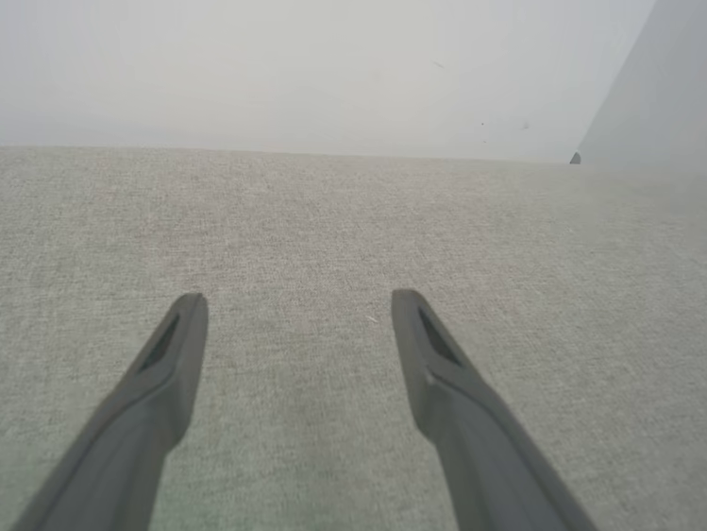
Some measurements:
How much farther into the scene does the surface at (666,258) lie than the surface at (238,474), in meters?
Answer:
Around 0.142 m deeper.
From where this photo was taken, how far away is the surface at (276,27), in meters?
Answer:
It's 0.446 m away.
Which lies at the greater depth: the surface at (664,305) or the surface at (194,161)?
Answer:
My answer is the surface at (194,161).
